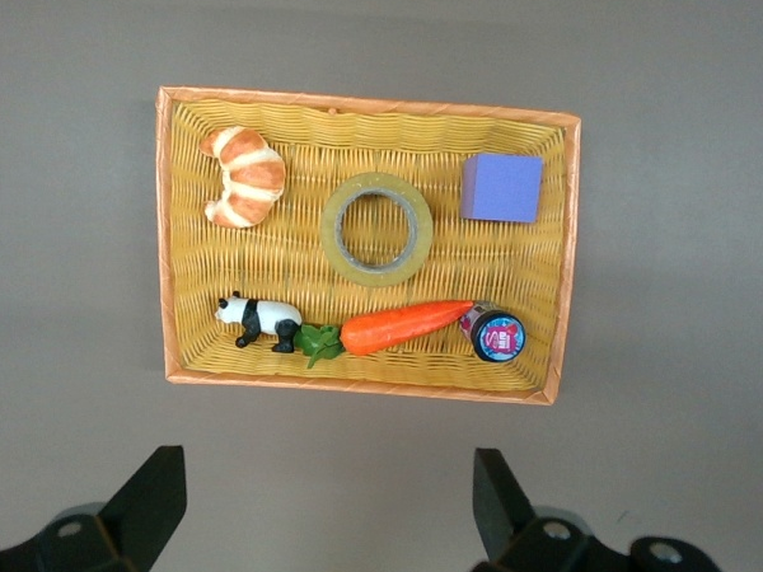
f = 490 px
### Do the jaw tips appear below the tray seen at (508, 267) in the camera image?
yes

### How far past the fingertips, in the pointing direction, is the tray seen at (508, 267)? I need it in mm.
373 mm

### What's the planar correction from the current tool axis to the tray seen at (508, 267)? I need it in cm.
right by 16.9 cm, up by 5.6 cm

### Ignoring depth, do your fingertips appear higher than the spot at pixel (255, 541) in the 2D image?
yes

